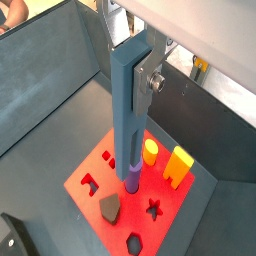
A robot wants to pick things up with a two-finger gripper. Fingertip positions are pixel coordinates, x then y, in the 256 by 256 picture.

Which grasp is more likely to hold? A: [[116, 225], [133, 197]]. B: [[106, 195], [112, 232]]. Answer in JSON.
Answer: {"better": "B", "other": "finger_hits_object"}

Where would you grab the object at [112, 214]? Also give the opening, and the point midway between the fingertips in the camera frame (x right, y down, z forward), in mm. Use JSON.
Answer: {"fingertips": [[103, 225], [120, 196]], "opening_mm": 57, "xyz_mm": [-27, 132, 333]}

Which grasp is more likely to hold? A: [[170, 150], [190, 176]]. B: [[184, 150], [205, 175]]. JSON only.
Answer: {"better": "A", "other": "misses"}

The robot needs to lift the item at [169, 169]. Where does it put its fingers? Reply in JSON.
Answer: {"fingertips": [[164, 150], [193, 178]]}

